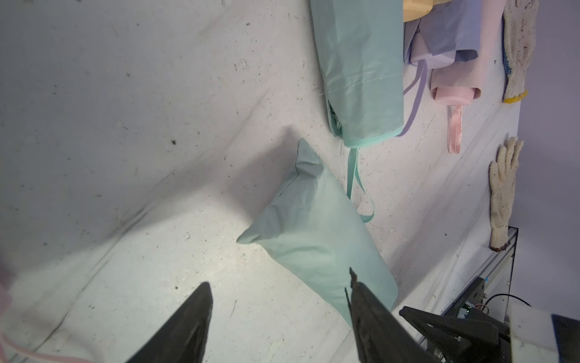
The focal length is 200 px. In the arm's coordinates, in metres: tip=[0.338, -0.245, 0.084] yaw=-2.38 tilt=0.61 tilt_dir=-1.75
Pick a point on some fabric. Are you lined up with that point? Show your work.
Fabric: pixel (311, 231)
Where the gripper would land if lowered vertically: (242, 241)
Gap right in the image ≈ 0.036 m
Gap up in the image ≈ 0.013 m
Image right, in the arm's axes = (cos(yaw), sin(yaw)) = (cos(-2.38), sin(-2.38)) = (-0.724, -0.690)
Image up, in the arm's axes = (-sin(yaw), cos(yaw)) = (0.690, -0.724)
Move = gap right * image right + gap up * image up = 0.036 * (-0.724, -0.690) + 0.013 * (0.690, -0.724) = (-0.017, -0.034) m
Goal = tip + move = (0.338, -0.245) + (-0.017, -0.034) = (0.321, -0.279) m
Distance to move = sqrt((-0.017)^2 + (-0.034)^2) = 0.038 m
Lined up (within 0.02 m)? 0.038 >= 0.02, so no
